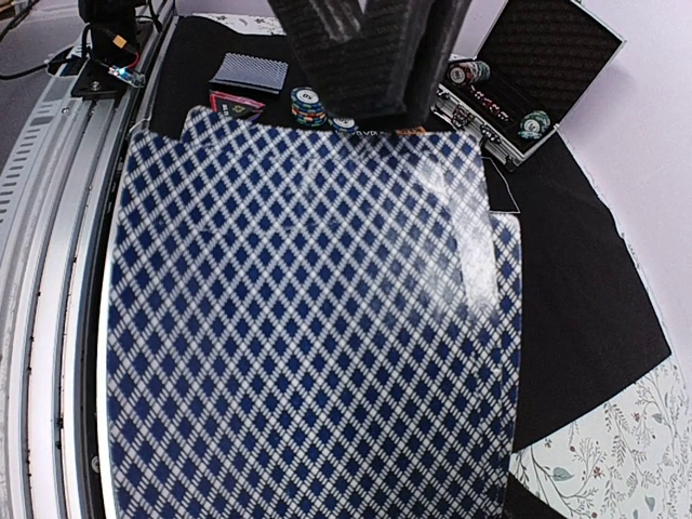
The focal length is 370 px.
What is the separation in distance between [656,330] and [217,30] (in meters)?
0.795

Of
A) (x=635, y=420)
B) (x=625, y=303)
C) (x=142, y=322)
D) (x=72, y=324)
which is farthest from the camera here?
(x=625, y=303)

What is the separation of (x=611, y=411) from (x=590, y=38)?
53.8 centimetres

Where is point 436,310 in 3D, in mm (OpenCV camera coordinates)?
(15, 9, 60)

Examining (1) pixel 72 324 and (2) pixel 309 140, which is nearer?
(2) pixel 309 140

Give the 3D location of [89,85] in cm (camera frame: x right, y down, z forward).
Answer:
(-30.5, -20.2, 32.7)

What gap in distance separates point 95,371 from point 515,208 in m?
0.483

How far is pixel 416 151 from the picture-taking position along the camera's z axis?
6.9 cm

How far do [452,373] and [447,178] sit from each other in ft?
0.118

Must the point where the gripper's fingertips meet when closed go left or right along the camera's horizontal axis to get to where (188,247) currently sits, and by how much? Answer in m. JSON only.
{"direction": "left", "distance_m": 0.025}

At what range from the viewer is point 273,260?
0.057m

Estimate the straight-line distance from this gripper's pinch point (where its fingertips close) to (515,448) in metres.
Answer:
0.259

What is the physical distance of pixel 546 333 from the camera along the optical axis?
1.142ft

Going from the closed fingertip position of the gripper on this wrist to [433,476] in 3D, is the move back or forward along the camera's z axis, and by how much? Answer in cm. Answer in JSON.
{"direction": "back", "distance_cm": 3.9}

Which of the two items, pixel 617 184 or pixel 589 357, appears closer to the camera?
pixel 589 357

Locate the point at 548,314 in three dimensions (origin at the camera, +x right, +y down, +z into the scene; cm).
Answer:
(22.2, 6.3, 36.3)

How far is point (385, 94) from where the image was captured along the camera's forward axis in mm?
61

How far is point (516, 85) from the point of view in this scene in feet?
1.855

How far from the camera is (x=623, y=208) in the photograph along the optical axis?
1.710ft

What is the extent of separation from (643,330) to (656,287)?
11.5cm

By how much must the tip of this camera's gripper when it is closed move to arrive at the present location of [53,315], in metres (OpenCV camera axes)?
(-0.228, -0.008, 0.125)

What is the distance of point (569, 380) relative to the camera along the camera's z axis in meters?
0.327

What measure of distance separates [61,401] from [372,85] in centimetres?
28.3

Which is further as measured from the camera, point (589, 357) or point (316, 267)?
point (589, 357)

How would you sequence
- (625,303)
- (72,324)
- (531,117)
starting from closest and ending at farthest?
1. (72,324)
2. (625,303)
3. (531,117)

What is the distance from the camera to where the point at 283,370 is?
0.176 ft

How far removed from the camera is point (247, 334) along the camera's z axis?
0.174 feet
